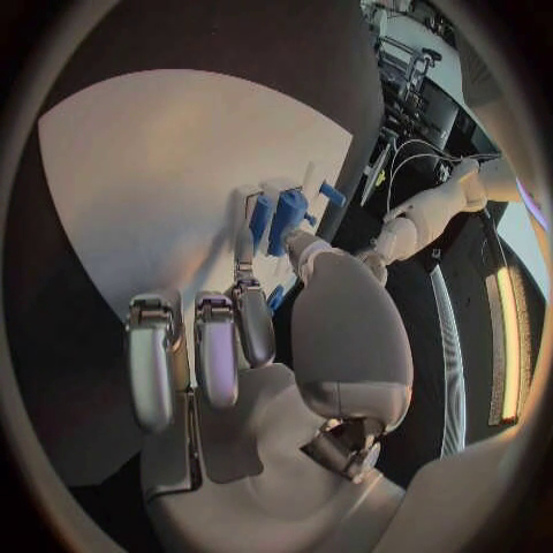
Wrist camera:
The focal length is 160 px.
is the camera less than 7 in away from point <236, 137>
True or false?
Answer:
true
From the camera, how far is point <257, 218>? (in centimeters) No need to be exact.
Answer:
13 cm
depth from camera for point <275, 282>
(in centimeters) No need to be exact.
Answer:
33 cm
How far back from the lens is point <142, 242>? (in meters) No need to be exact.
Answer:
0.07 m
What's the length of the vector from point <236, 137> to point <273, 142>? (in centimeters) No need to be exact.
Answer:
4 cm
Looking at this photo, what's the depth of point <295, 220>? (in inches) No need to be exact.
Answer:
6 in
